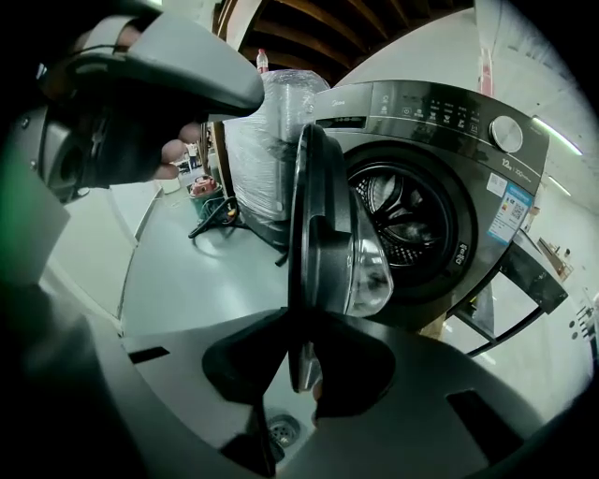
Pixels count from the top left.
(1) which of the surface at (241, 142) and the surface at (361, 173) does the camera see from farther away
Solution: surface at (241, 142)
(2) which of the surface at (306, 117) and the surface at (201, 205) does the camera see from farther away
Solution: surface at (201, 205)
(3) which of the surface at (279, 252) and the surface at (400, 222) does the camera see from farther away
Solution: surface at (279, 252)
